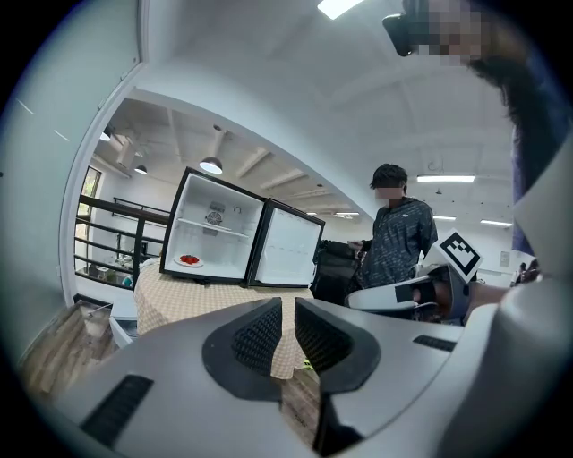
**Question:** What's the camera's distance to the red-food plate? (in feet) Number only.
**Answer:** 1.9

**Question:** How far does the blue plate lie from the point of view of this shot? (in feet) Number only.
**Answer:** no blue plate visible

